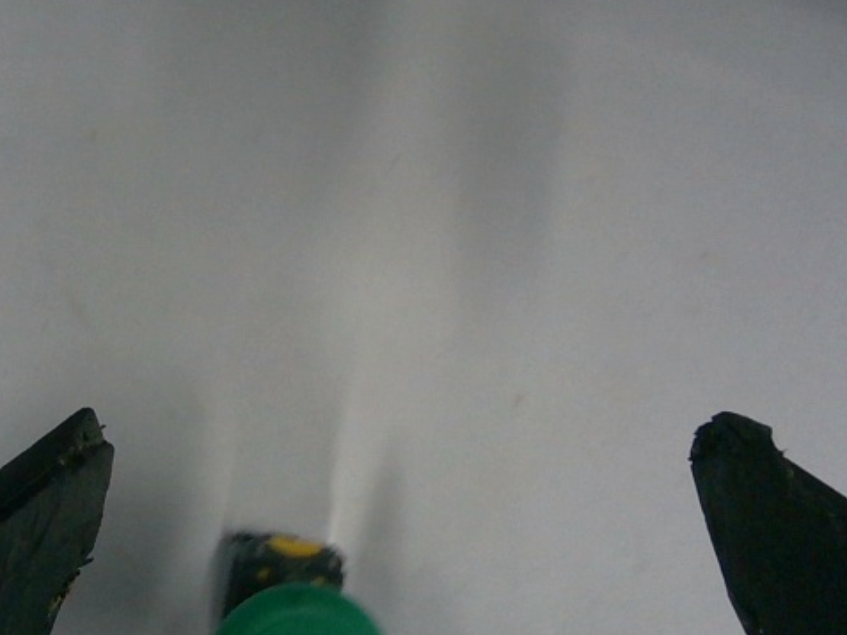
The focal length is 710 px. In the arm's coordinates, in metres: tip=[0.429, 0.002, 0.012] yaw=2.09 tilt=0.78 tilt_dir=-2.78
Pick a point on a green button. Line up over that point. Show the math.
Green button: pixel (297, 632)
Spot straight below the gripper: (307, 437)
Error right in the picture: about -0.009 m
Error up in the picture: about -0.034 m
Picture right, in the arm's axes = (cos(yaw), sin(yaw)) = (cos(2.09), sin(2.09)) = (-0.496, 0.868)
Picture up, in the arm's axes = (-sin(yaw), cos(yaw)) = (-0.868, -0.496)
Move = error right * picture right + error up * picture up = -0.009 * (-0.496, 0.868) + (-0.034) * (-0.868, -0.496) = (0.034, 0.009) m
Target = tip + move = (0.429, 0.002) + (0.034, 0.009) = (0.463, 0.011) m
Length of the move = sqrt(0.034^2 + 0.009^2) = 0.035 m
Lined up already (within 0.02 m)? 0.035 >= 0.02, so no
